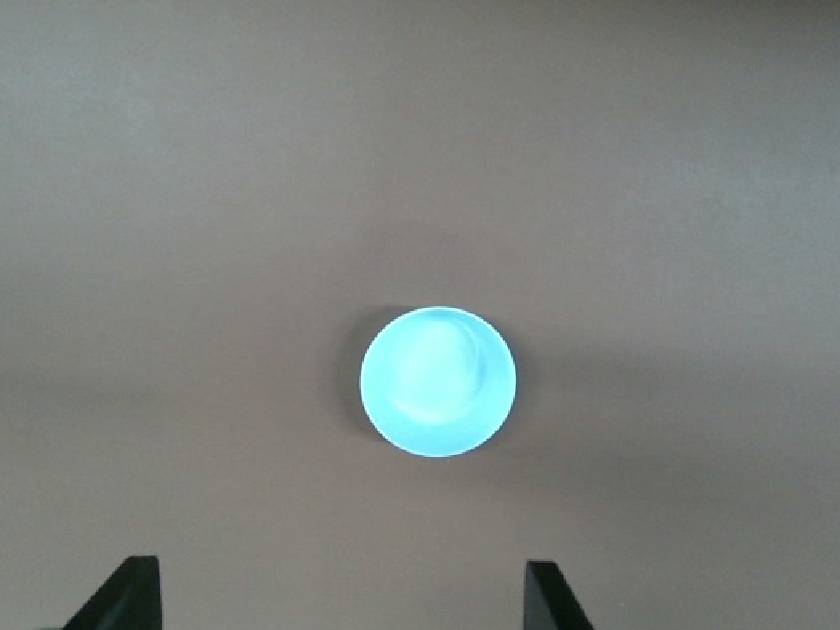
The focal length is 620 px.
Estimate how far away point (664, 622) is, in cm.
57.2
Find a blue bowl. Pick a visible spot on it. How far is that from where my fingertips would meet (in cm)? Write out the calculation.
Where the fingertips would meet: pixel (347, 574), depth ≈ 16.4 cm
Blue bowl: pixel (440, 371), depth ≈ 51.8 cm
Ahead = object depth − fingertip depth = 51.8 − 16.4 = 35.4 cm
Right of the fingertips ≈ 5.3 cm
Down from the fingertips ≈ -4.1 cm
Straight-line distance = √(ahead² + right² + down²) = √(35.4² + 5.3² + (-4.1)²) = 36.0 cm
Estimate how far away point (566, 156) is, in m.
0.48
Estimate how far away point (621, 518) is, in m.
0.55
